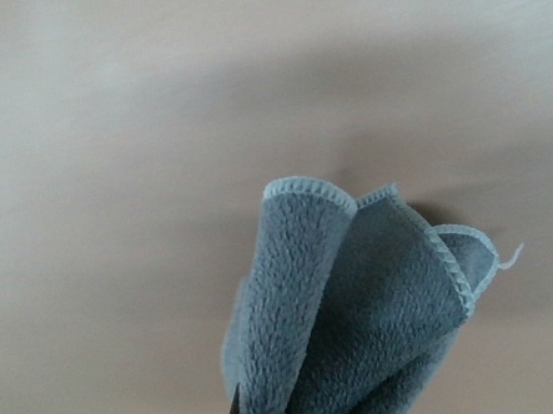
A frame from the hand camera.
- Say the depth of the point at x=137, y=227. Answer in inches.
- 14.2 inches.
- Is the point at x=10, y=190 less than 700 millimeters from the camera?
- Yes.
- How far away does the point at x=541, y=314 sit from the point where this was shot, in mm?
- 278 millimeters.
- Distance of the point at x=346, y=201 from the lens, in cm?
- 15.3 centimeters.
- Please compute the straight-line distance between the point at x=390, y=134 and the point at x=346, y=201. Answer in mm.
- 136 millimeters.
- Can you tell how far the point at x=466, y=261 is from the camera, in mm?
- 256 millimeters.
